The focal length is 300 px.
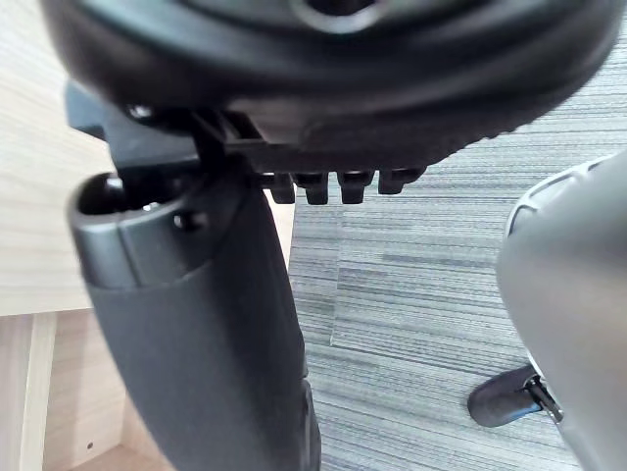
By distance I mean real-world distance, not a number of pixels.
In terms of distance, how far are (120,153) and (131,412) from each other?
2.738 ft

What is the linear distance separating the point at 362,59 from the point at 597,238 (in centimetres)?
13.2

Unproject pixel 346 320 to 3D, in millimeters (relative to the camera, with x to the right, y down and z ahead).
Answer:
(55, 168, 613)

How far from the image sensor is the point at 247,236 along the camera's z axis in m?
0.066

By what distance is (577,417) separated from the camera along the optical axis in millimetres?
133

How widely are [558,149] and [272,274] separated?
644 mm

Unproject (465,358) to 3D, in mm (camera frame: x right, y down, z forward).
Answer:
(265, 216, 537)

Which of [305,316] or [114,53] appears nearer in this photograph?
[114,53]

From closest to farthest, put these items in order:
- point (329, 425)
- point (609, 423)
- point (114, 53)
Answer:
point (114, 53) < point (609, 423) < point (329, 425)

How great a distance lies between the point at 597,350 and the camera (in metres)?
0.116

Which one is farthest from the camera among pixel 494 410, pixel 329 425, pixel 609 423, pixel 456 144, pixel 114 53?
pixel 329 425

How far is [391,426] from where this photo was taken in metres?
0.566

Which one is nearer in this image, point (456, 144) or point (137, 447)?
point (456, 144)

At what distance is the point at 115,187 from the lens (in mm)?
57

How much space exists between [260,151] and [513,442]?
0.665m

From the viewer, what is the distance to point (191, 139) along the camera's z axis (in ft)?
0.179

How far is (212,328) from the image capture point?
6.1cm

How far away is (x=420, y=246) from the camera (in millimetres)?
580

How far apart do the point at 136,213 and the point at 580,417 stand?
188 mm

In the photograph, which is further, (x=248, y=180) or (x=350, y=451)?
(x=350, y=451)

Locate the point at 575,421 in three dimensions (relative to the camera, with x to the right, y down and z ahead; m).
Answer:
(0.119, 0.085, 0.135)

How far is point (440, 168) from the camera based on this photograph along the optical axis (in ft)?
1.906

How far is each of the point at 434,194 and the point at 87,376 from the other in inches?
30.46
